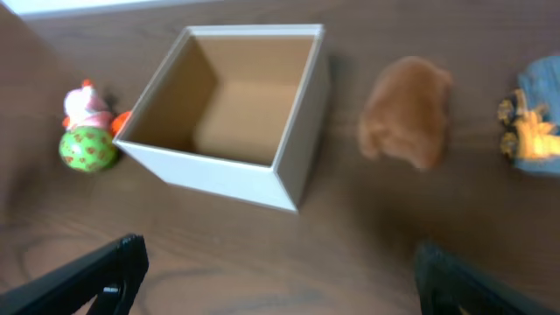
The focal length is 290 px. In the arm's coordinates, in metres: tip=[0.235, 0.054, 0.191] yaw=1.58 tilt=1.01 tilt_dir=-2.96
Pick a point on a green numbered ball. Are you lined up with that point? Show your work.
Green numbered ball: at (86, 149)
Going straight down, the gripper lands at: (336, 308)
Error right in the image ~ -0.307 m
Error up in the image ~ 0.189 m
Image right, in the arm's axes = (cos(yaw), sin(yaw)) = (cos(1.58), sin(1.58)) = (-0.009, 1.000)
Image up, in the arm's axes = (-sin(yaw), cos(yaw)) = (-1.000, -0.009)
Move = error right * image right + error up * image up = -0.307 * (-0.009, 1.000) + 0.189 * (-1.000, -0.009) = (-0.186, -0.309) m
New position = tip + move = (0.235, 0.054) + (-0.186, -0.309) = (0.049, -0.255) m
Length of the move = sqrt((-0.186)**2 + (-0.309)**2) = 0.361 m
Lined up (within 0.02 m)? 0.361 >= 0.02, so no
